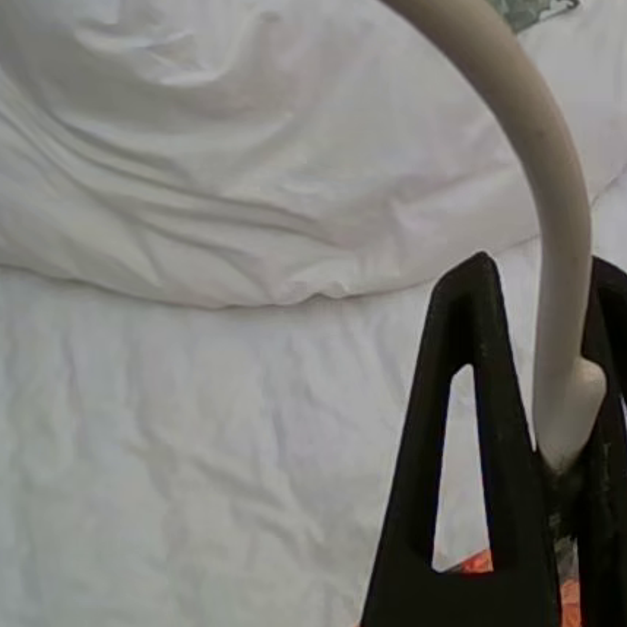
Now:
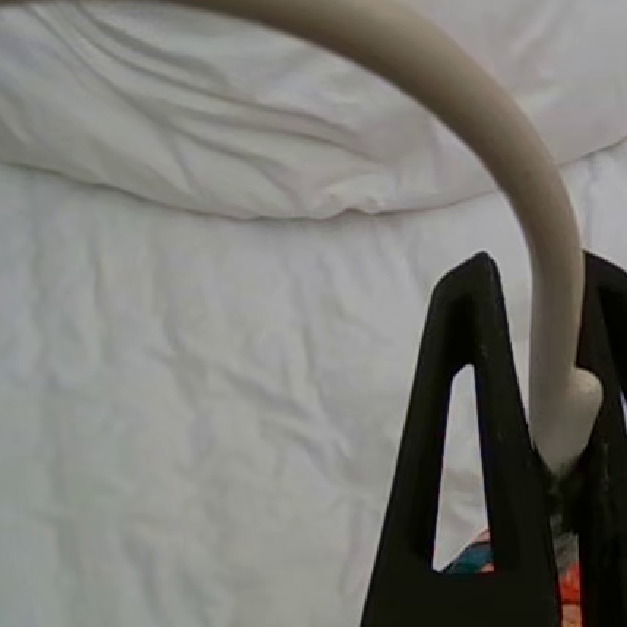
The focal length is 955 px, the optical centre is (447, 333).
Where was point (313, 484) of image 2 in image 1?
[285, 572]
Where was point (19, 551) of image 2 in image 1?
out of view
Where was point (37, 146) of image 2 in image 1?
[9, 245]
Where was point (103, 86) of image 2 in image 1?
[71, 186]
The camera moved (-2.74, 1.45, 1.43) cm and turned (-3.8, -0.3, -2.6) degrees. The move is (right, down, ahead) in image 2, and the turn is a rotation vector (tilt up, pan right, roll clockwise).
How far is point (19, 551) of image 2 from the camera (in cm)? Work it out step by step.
In image 1: out of view, so can't triangulate
Depth by eye: about 80.9 cm
